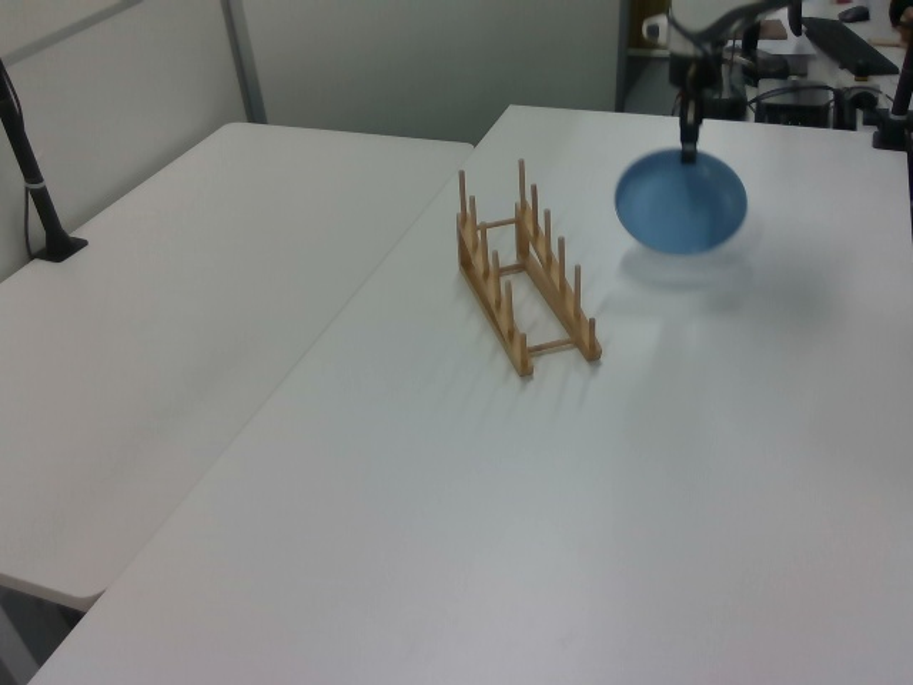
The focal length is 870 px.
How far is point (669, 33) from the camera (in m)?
1.248
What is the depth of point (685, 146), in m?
1.353
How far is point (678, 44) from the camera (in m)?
1.242
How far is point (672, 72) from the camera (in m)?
1.283
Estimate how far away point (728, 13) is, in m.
1.068
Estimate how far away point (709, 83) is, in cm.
127.1
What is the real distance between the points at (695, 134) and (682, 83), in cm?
7.9
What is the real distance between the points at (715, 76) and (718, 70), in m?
0.010
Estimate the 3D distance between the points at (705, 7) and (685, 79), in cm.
19.6
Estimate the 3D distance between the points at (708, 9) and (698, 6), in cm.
1.3
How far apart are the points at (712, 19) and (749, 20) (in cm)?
6.8
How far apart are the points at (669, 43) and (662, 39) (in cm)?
2.1
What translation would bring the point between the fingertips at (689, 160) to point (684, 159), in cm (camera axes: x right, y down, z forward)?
-1.1, 0.0, -0.9
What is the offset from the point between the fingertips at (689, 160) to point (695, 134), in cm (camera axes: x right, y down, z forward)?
-1.2, -2.2, -7.7
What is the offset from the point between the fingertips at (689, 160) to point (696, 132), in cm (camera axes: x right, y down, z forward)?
-1.2, -2.5, -8.6
